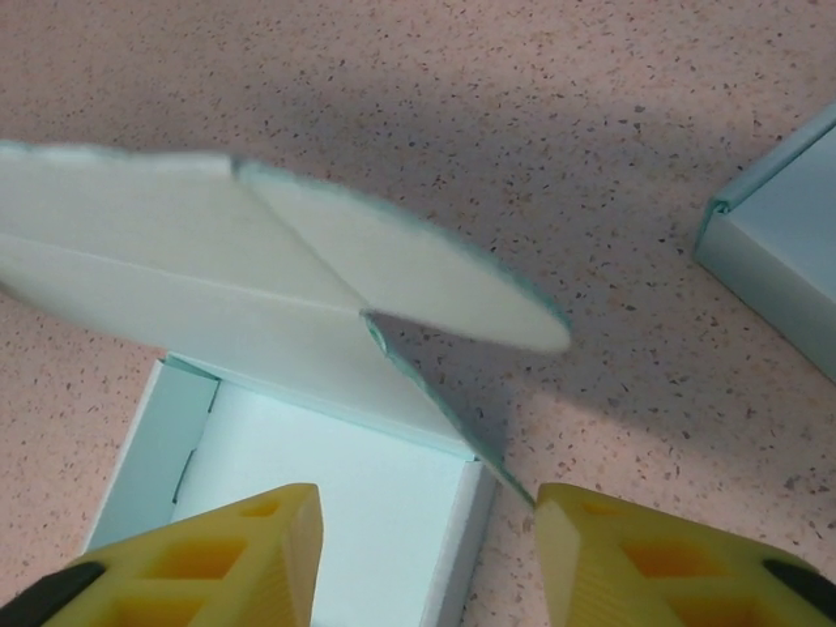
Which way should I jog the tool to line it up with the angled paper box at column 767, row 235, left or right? right
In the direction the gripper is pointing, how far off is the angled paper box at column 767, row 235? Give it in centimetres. 8.9
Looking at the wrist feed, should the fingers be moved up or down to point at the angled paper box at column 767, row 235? up
